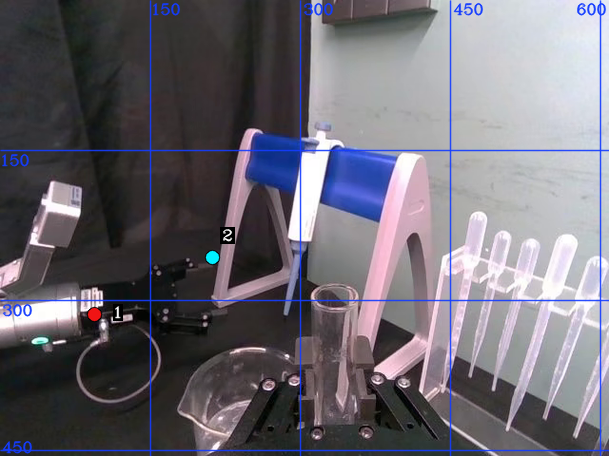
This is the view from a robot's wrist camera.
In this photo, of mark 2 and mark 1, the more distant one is mark 2.
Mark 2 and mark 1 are 40.3 cm apart.
